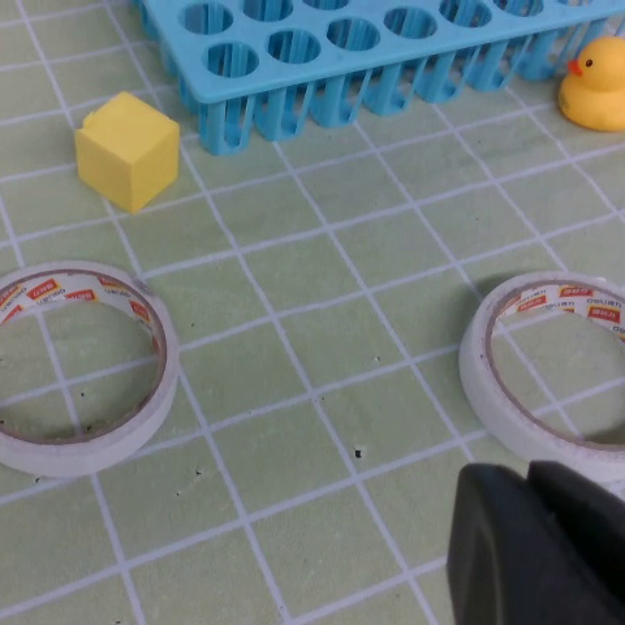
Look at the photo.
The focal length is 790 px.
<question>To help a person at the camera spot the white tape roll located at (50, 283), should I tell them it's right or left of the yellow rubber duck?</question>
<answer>left</answer>
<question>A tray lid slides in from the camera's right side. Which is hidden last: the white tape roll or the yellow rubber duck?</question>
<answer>the white tape roll</answer>
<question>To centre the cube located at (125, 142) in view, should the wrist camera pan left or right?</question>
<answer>left</answer>
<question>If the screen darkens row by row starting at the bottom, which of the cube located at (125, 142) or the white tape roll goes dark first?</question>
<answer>the white tape roll</answer>
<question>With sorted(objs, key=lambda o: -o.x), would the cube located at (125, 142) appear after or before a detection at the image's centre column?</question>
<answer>after</answer>
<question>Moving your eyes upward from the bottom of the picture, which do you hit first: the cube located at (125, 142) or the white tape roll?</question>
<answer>the white tape roll</answer>
